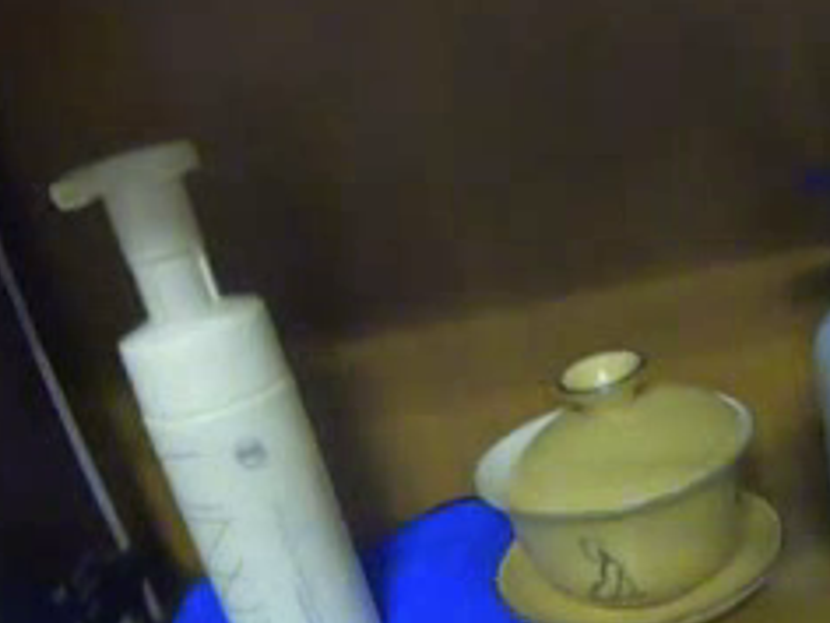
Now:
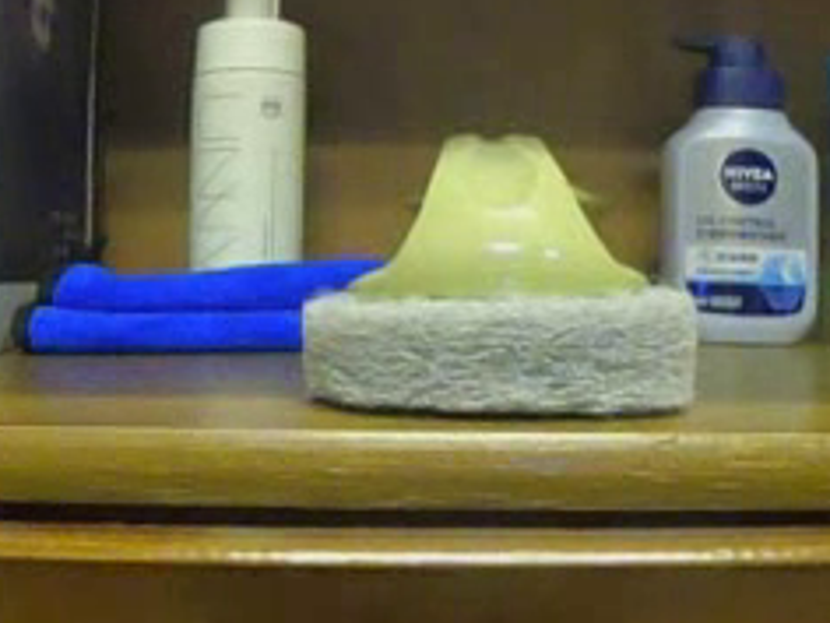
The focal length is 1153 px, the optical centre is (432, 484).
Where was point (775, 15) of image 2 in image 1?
out of view
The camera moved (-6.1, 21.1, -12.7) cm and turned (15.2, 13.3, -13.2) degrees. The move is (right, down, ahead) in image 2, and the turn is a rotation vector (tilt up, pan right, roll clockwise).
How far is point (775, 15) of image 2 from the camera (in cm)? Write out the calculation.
Same point in image 1: out of view, so can't triangulate
Depth by eye ≈ 49.4 cm
